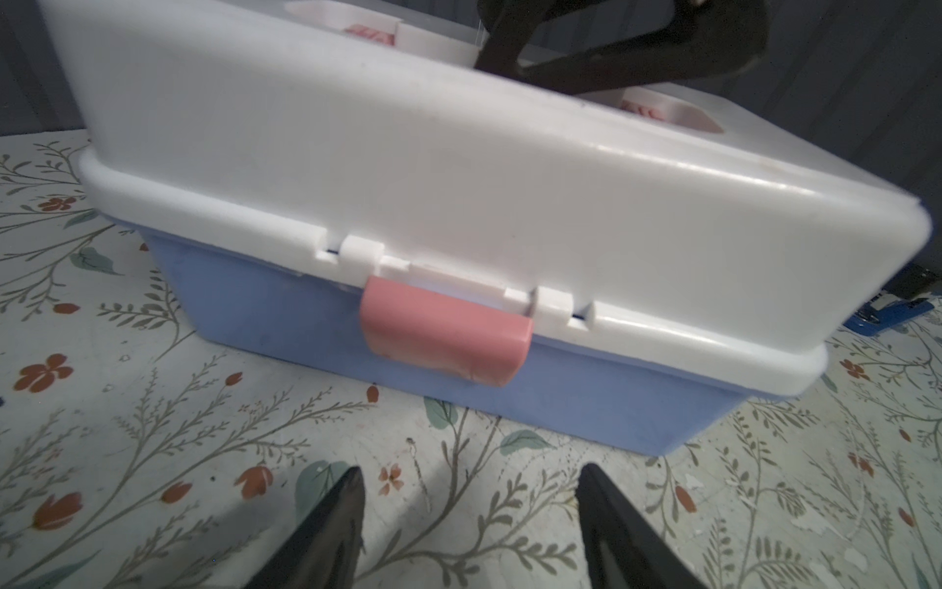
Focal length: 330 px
What's the approach distance from the fingertips to the pink latch at column 443, row 332, in inches?
=> 0.9 in
Estimate the sideways and vertical offset of the pink latch at column 443, row 332 from the gripper's line of sight. Answer in inches.
=> left 0.3 in / up 1.4 in
